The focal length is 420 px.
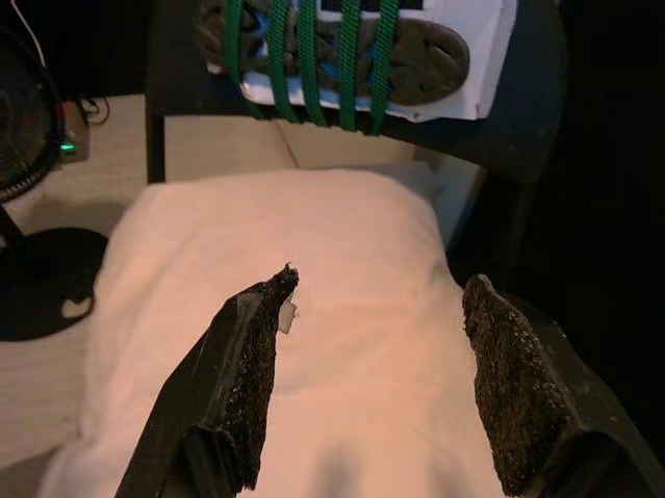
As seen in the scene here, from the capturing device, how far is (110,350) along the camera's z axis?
321 mm

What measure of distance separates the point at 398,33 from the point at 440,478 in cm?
32.8

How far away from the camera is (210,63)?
39.7 cm

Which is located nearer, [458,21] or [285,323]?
[285,323]

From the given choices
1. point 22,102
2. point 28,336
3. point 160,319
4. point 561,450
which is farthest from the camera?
point 28,336

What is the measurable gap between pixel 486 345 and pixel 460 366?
215mm

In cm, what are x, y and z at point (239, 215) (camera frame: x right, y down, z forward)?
(-8.6, -3.1, 38.7)

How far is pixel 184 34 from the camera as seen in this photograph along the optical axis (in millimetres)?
407

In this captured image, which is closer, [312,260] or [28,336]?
[312,260]

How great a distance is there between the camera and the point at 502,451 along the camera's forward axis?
8.4 centimetres

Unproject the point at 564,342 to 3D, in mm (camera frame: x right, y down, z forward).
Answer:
(44, 18, 79)

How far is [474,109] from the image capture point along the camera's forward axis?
1.233 ft

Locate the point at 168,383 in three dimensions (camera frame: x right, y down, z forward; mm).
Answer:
(-30, 25, 77)

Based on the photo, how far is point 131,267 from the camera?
368mm

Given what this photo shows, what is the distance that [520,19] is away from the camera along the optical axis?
35.1 cm

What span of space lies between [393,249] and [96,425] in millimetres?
256

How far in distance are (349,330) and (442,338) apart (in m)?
0.070

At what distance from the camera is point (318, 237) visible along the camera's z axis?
36.6 centimetres

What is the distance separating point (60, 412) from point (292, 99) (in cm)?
78.3

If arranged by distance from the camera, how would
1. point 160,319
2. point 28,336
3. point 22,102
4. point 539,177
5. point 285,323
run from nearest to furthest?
point 285,323, point 160,319, point 539,177, point 22,102, point 28,336

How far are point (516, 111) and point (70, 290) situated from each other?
3.088 feet

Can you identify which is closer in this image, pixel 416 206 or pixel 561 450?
pixel 561 450

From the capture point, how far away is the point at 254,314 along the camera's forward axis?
0.287 feet
